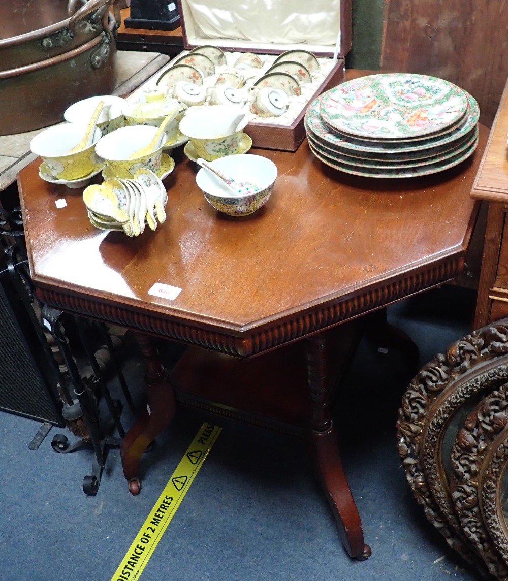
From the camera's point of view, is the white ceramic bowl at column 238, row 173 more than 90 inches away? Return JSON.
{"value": false}
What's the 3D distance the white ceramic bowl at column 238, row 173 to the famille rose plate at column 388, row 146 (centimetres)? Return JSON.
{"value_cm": 21.9}
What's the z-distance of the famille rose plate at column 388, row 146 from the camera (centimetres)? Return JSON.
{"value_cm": 121.8}
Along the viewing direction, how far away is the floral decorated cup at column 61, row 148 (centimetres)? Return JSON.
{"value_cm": 135.7}
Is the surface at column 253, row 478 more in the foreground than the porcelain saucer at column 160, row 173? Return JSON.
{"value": false}
